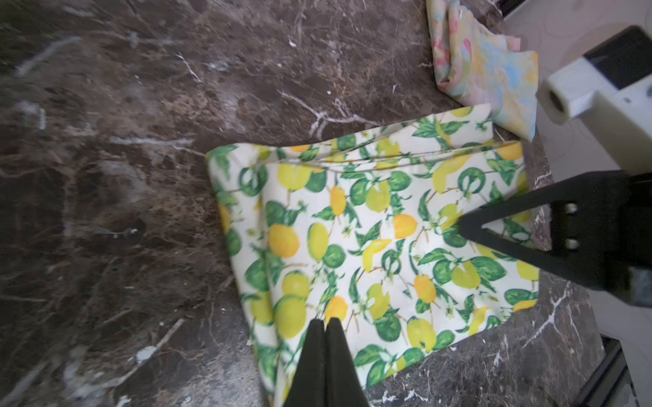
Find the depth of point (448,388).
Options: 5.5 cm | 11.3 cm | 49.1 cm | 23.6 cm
23.6 cm
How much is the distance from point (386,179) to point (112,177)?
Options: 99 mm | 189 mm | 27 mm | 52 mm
189 mm
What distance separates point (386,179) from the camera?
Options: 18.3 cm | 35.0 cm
18.3 cm
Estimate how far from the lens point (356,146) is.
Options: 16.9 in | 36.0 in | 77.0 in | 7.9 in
7.9 in
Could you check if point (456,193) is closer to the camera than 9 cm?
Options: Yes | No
No
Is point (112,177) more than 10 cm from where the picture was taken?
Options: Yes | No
Yes
